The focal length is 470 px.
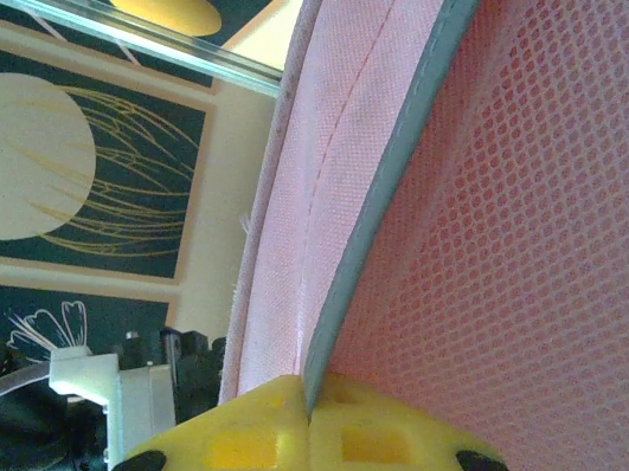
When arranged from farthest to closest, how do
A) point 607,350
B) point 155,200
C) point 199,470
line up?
point 155,200 > point 607,350 > point 199,470

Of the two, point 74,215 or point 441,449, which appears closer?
point 441,449

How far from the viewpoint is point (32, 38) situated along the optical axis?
2.281ft

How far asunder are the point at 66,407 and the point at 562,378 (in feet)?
0.838

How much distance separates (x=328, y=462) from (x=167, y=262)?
0.800 meters

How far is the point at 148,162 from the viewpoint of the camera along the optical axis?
795 millimetres

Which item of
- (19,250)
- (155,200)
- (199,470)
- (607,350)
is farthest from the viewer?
(155,200)

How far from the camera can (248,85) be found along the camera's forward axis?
2.862 feet

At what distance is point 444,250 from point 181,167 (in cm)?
76.2

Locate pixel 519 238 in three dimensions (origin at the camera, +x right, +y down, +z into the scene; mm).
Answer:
(51, 1, 117)

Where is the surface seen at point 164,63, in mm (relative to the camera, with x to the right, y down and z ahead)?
(-261, -299, 796)

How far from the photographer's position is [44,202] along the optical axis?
0.720 meters

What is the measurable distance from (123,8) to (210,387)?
0.681 m

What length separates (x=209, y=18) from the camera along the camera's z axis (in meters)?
0.705

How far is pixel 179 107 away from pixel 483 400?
2.610ft

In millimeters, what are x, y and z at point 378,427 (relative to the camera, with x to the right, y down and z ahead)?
(10, 29, 71)

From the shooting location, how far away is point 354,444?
0.071 m

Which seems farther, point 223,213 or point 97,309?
point 223,213

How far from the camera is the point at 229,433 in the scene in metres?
0.070

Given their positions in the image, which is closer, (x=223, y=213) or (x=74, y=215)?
(x=74, y=215)

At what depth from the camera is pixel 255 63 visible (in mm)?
849

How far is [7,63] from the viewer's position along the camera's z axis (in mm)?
683

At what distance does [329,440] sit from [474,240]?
7.0 centimetres
